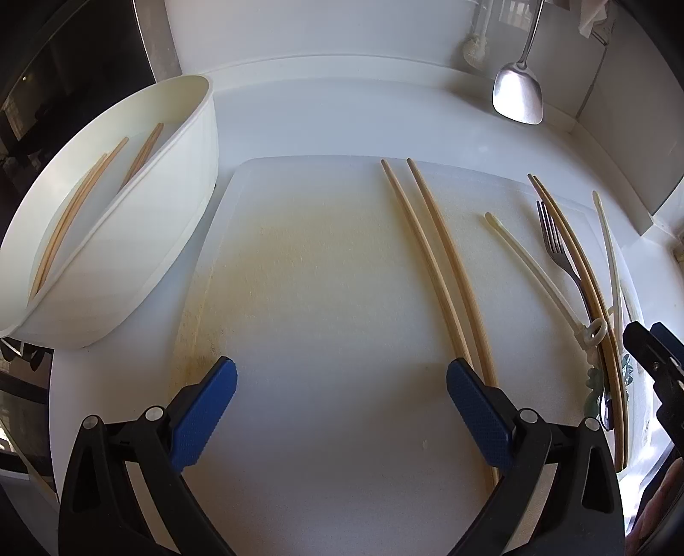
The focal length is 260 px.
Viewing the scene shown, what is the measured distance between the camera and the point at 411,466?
0.095m

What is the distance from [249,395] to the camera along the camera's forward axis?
11.0 cm

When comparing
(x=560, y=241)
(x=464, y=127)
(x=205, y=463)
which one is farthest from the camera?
(x=464, y=127)

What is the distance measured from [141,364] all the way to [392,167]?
217mm

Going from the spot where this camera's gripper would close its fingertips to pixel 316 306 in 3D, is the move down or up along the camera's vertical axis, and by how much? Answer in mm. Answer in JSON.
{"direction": "up", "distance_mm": 25}

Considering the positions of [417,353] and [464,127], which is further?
[464,127]

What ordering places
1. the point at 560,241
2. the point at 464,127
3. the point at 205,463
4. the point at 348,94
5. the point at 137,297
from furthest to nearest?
1. the point at 348,94
2. the point at 464,127
3. the point at 560,241
4. the point at 137,297
5. the point at 205,463

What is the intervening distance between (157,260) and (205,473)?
120 mm

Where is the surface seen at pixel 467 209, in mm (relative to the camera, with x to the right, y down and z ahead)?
(87, -54, 163)

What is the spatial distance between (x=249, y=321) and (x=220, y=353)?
2.2 centimetres

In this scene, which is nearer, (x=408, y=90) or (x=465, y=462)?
(x=465, y=462)

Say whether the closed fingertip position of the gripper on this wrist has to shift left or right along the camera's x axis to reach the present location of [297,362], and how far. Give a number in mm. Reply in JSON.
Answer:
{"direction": "left", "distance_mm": 21}

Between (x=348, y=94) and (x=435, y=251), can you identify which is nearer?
(x=435, y=251)

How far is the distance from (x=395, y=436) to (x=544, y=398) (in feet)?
0.297

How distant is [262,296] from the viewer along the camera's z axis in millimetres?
132

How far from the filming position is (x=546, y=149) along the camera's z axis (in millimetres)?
249

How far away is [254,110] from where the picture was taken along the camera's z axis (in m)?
0.249

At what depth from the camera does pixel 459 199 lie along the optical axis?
0.167 meters

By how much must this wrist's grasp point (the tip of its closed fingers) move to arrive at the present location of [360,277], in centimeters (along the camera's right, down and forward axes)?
(1.0, -3.9, 0.7)

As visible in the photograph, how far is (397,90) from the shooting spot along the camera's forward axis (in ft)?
0.934

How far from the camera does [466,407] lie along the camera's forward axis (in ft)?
0.283

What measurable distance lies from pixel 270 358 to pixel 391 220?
105 mm

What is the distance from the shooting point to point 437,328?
4.89 inches

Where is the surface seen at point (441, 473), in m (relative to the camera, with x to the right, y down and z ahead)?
(0.046, 0.086, 0.092)

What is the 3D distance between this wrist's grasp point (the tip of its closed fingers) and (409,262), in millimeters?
62

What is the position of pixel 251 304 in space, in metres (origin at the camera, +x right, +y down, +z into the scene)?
(-0.047, 0.009, 0.130)

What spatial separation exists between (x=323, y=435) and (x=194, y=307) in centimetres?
9.5
